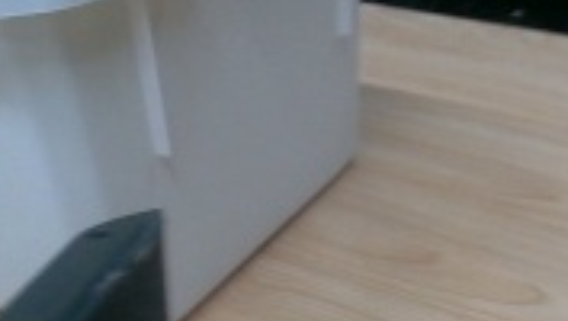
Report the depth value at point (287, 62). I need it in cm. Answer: Close to 24.6 centimeters.
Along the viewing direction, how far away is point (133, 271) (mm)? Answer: Maybe 86 millimeters.
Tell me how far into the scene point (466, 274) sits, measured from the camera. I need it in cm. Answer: Somewhere near 24.8 centimeters.
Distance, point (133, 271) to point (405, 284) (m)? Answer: I get 0.174 meters.
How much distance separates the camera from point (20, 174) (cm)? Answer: Roughly 18.9 centimeters from the viewpoint.
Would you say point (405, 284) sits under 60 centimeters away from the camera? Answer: Yep
